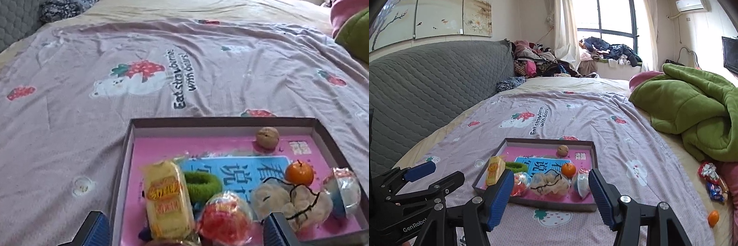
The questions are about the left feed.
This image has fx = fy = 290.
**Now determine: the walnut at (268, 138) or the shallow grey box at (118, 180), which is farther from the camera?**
The walnut, I'd say.

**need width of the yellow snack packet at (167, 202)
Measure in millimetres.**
Close to 44 millimetres.

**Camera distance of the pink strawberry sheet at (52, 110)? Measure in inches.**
About 19.3 inches.

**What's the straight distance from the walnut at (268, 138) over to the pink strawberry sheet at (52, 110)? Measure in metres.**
0.378 metres or so.

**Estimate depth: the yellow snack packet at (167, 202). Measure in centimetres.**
I'd say 27.1 centimetres.

